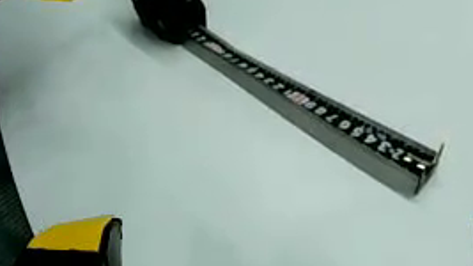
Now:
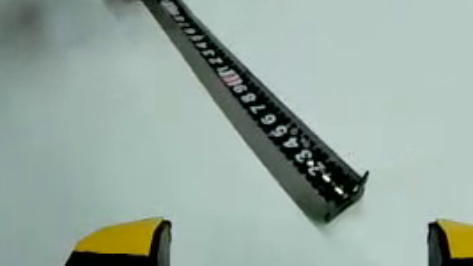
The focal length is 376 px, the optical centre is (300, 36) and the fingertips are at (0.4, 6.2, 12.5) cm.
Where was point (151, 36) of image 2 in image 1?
[201, 73]
